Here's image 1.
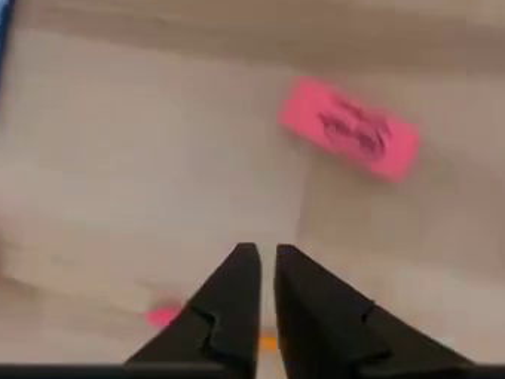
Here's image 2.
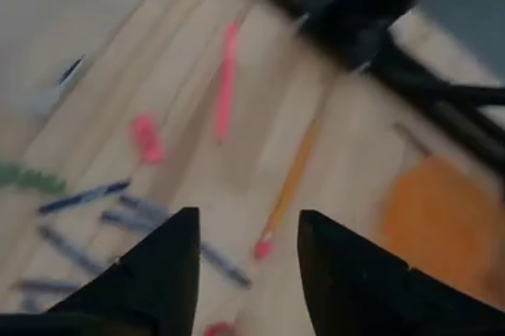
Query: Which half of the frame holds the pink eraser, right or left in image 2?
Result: left
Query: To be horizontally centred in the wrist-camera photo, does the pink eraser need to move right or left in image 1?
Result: left
